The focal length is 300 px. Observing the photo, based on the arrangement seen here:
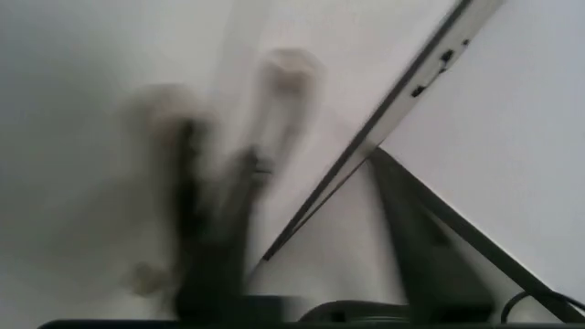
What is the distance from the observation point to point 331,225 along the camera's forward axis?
19.3cm

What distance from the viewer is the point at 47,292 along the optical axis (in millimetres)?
194

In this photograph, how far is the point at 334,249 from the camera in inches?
7.84

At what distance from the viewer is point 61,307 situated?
192 millimetres

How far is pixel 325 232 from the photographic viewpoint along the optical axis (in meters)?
0.197

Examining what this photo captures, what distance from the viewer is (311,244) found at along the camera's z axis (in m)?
0.206
